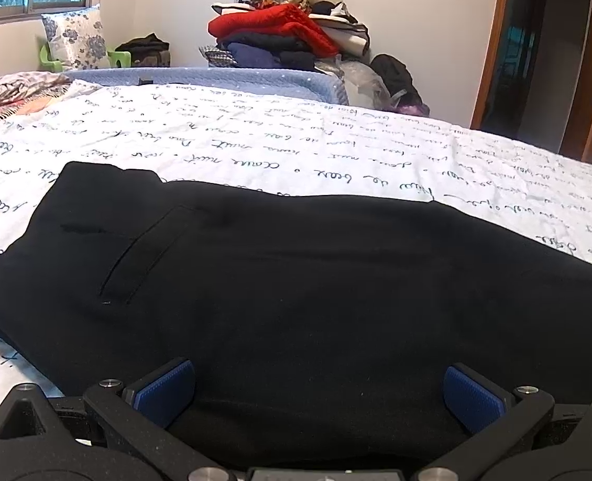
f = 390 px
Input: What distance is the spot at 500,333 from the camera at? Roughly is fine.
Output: 17 cm, roughly.
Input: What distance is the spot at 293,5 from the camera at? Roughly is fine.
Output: 178 cm, roughly.
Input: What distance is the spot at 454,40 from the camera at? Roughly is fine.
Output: 218 cm, roughly.
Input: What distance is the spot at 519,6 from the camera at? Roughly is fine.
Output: 293 cm, roughly.
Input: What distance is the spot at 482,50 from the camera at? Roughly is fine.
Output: 217 cm, roughly.
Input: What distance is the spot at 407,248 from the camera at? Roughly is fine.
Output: 24 cm, roughly.
